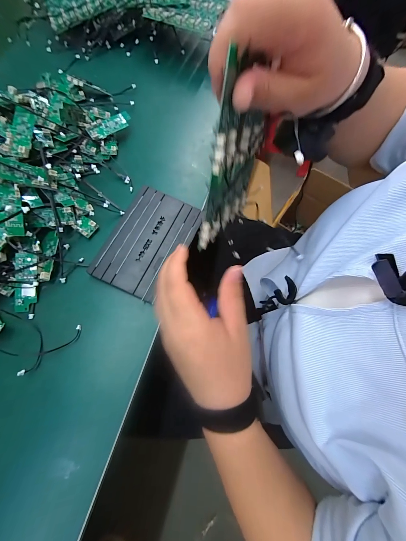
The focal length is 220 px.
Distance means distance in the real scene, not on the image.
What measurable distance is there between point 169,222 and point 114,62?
0.36m

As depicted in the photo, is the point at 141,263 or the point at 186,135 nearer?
the point at 141,263

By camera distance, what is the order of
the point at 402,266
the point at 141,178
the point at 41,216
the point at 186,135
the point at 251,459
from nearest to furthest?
the point at 402,266 → the point at 251,459 → the point at 41,216 → the point at 141,178 → the point at 186,135

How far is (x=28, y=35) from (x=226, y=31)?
510 millimetres

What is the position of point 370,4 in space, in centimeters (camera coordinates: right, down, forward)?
(57.8, -92.5, 82.0)

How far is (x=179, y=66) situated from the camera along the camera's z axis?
16.98 inches

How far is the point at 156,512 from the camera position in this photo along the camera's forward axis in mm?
749

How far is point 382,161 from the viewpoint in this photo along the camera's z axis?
0.984 feet

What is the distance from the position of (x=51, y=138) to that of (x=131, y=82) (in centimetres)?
20.1

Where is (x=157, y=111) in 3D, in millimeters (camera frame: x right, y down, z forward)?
(-81, -275, 384)

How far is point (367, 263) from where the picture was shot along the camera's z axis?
182 mm

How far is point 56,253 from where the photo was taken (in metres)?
0.27

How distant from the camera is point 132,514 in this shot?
724mm

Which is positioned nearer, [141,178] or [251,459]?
[251,459]

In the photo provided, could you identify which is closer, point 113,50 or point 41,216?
point 41,216

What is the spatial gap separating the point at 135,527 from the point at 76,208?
104.1 centimetres

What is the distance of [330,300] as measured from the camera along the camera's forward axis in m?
0.21

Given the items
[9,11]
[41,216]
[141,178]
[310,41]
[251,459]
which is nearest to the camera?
[310,41]

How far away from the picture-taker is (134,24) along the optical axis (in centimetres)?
41.2

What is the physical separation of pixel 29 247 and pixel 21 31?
42.9 centimetres

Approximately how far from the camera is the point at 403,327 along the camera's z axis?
16.0 centimetres

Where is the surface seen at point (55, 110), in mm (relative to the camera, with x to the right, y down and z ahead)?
(-199, -215, 292)

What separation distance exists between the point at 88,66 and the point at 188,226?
0.37 metres
